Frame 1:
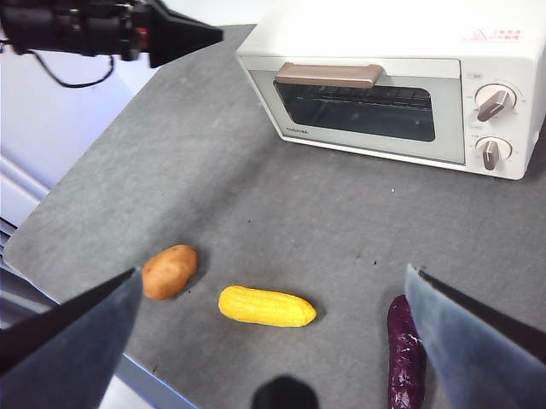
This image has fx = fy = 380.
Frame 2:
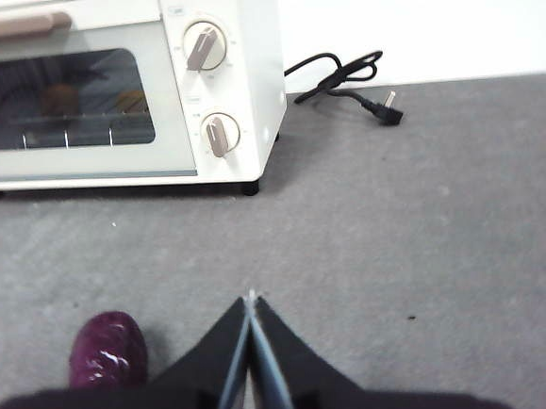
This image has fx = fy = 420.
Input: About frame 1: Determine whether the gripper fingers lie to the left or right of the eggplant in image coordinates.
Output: left
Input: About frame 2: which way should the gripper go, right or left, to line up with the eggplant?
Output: left
